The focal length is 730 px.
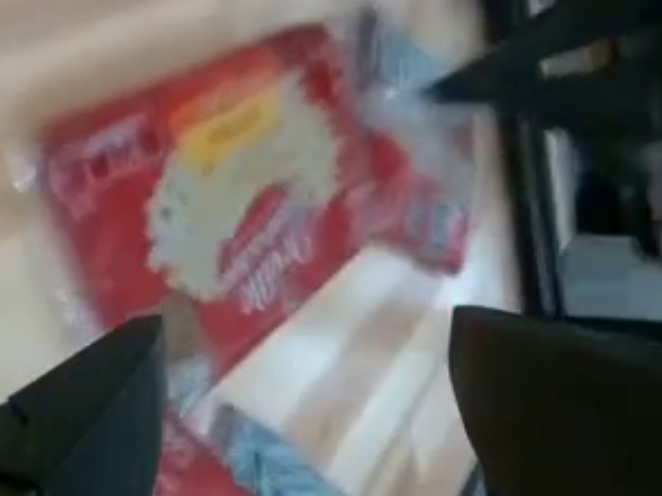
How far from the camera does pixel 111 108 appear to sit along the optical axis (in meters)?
0.219

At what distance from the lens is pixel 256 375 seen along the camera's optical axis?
1.018 ft

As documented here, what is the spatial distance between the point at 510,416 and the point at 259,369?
23.0cm

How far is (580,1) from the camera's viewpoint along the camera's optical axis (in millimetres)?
266

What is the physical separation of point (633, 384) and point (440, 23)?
463 millimetres

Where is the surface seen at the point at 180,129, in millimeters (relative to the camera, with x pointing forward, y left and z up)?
(234, 50, 39)

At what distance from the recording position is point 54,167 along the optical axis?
198 mm

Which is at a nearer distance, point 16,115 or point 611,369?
point 611,369

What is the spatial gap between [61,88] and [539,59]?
17.0 centimetres

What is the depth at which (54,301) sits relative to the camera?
20.9 centimetres

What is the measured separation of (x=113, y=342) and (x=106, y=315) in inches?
4.77

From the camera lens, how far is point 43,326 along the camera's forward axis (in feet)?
0.670

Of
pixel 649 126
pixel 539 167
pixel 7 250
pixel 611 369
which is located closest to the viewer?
pixel 611 369

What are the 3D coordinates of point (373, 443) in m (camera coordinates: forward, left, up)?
(0.424, -0.022, -0.111)

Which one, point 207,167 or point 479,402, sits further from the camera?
point 207,167

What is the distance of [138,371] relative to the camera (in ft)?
0.283

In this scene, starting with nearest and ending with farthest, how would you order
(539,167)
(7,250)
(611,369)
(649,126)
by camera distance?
(611,369)
(7,250)
(649,126)
(539,167)

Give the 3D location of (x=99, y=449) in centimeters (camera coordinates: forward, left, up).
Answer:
(7.4, 2.4, -2.1)

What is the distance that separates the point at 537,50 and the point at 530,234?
392 millimetres

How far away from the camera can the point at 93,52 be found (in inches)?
8.70

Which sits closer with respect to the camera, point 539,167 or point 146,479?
point 146,479

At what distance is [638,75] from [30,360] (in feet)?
0.740

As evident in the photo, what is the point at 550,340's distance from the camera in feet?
0.294
